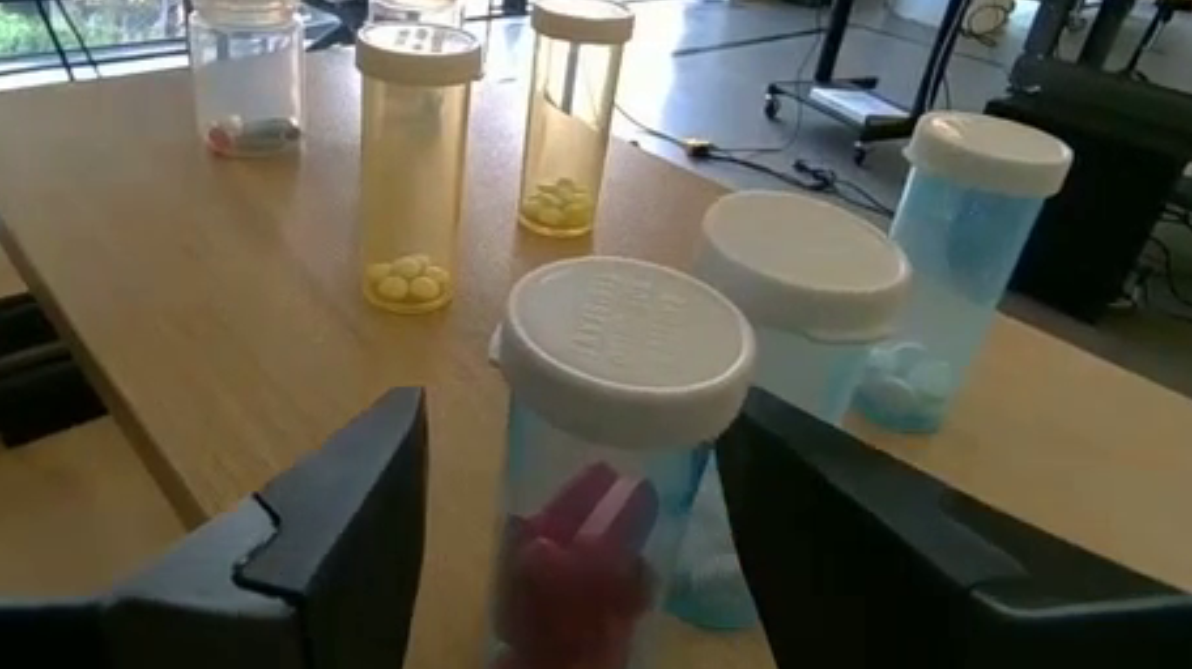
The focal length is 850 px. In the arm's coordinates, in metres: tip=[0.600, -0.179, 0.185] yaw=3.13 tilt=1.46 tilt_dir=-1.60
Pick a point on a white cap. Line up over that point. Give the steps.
White cap: at (798, 260)
Spot straight below the gripper: (587, 414)
Offset right in the image ≈ 0.023 m
Offset up in the image ≈ 0.003 m
Image right, in the arm's axes = (cos(yaw), sin(yaw)) = (cos(3.13), sin(3.13)) = (-1.000, 0.012)
Image up, in the arm's axes = (-sin(yaw), cos(yaw)) = (-0.012, -1.000)
Move = offset right × image right + offset up × image up = 0.023 × (-1.000, 0.012) + 0.003 × (-0.012, -1.000) = (-0.023, -0.003) m
Target = tip + move = (0.600, -0.179) + (-0.023, -0.003) = (0.577, -0.182) m
Length of the move = √((-0.023)² + (-0.003)²) = 0.023 m
Lined up already (within 0.02 m)? 0.023 ≥ 0.02, so no
